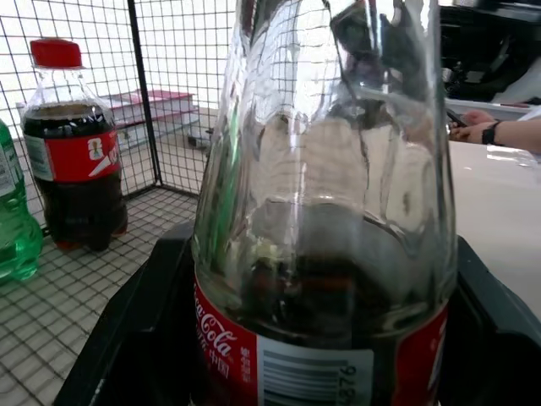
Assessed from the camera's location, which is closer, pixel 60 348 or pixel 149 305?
pixel 149 305

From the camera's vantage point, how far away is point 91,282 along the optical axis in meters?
0.262

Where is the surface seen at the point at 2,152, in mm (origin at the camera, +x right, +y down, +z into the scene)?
(-186, -35, 227)

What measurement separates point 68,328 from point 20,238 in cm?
9.1

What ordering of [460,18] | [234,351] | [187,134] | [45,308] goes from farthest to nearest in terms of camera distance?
[187,134] → [45,308] → [460,18] → [234,351]

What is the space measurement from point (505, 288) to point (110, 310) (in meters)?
0.074

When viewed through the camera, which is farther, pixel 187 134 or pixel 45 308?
pixel 187 134

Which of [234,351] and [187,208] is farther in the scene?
[187,208]

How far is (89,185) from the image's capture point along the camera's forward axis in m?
0.270

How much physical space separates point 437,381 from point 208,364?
1.66 inches

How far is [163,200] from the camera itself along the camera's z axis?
39.5cm

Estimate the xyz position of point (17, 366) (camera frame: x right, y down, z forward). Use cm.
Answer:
(-15.1, 9.7, 19.6)

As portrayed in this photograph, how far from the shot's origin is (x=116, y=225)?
30.8 cm

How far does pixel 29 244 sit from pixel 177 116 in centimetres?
40.1

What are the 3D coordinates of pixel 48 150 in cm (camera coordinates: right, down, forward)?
(-16.6, -3.9, 24.6)

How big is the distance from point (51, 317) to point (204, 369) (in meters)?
0.224

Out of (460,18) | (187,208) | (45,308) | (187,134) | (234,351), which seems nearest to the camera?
(234,351)

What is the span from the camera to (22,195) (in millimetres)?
251

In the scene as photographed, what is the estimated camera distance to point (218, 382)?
0.059 metres

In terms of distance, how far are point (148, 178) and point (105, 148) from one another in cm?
16.9

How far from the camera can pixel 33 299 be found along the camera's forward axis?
24.6cm

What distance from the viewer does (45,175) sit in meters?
0.257

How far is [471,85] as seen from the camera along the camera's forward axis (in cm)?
18.4
